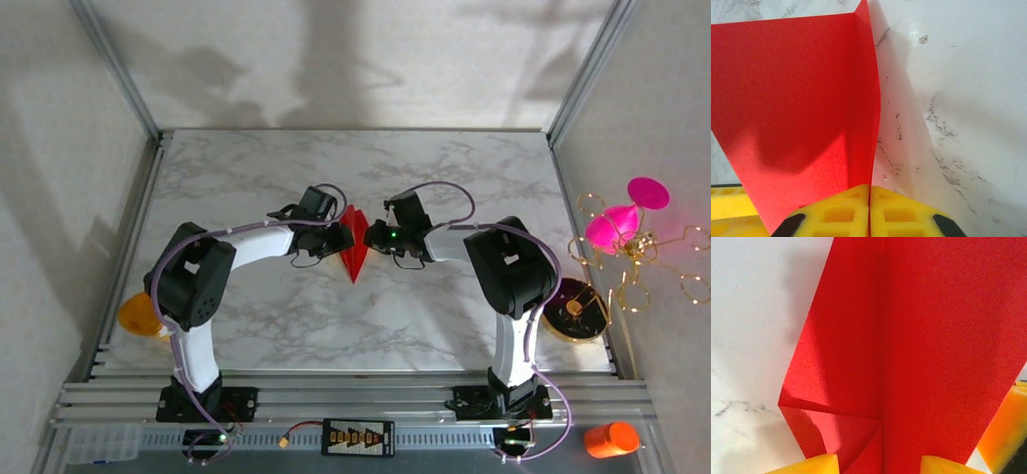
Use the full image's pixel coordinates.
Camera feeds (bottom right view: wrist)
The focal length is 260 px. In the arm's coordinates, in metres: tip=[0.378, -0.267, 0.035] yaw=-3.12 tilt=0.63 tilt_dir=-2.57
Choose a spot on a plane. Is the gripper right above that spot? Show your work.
Plane: pixel (932, 361)
Spot straight below the gripper: (857, 450)
Gap right in the picture ~ 0.017 m
Gap up in the picture ~ 0.039 m
Picture right, in the arm's axes = (cos(yaw), sin(yaw)) = (cos(-3.12), sin(-3.12)) = (-1.000, -0.022)
Picture up, in the arm's axes = (-sin(yaw), cos(yaw)) = (0.022, -1.000)
Move = gap right * picture right + gap up * picture up = 0.017 * (-1.000, -0.022) + 0.039 * (0.022, -1.000) = (-0.016, -0.039) m
Target = tip + move = (0.378, -0.267) + (-0.016, -0.039) = (0.362, -0.306) m
Distance to move = sqrt((-0.016)**2 + (-0.039)**2) = 0.042 m
Lined up (within 0.02 m)? 0.042 >= 0.02, so no
